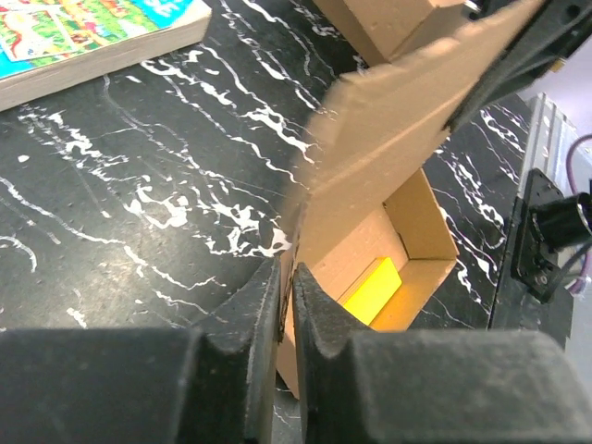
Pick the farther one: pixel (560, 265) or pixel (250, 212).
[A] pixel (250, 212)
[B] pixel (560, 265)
[B]
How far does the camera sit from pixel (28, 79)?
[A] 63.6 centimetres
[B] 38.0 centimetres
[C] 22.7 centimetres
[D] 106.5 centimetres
[C]
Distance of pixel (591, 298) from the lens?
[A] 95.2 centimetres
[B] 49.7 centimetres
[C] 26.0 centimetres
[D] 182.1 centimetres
[B]
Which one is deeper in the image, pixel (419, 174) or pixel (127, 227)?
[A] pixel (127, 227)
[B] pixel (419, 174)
[B]
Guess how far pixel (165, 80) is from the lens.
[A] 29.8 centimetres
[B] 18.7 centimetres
[A]
